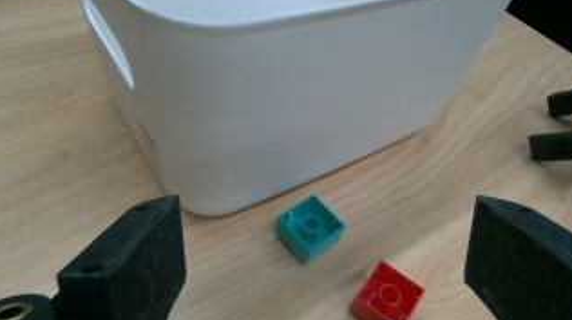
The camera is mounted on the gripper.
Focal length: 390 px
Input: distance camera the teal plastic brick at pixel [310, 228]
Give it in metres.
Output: 0.259
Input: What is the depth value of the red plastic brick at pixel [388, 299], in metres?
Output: 0.236
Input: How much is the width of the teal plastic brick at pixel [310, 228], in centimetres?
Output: 3.7
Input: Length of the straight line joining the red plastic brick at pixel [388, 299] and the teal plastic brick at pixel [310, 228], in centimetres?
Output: 6.5
